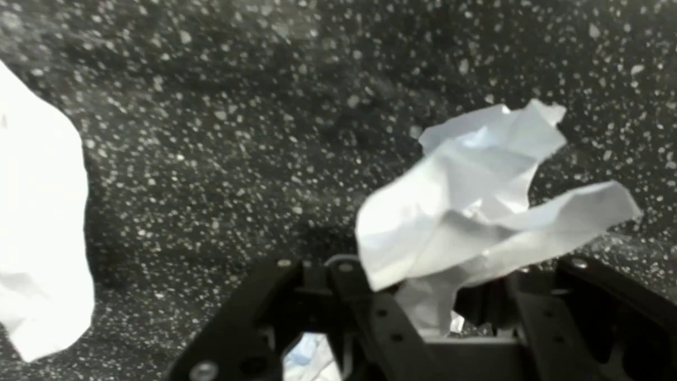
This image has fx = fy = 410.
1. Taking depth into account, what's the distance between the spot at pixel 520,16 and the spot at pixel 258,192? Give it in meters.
0.106
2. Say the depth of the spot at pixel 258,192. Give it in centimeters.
15.9
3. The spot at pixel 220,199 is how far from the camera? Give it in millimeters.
161
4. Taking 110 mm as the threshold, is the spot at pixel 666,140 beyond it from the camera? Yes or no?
yes
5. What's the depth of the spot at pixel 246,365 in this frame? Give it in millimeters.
84
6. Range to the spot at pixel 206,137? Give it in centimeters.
14.8
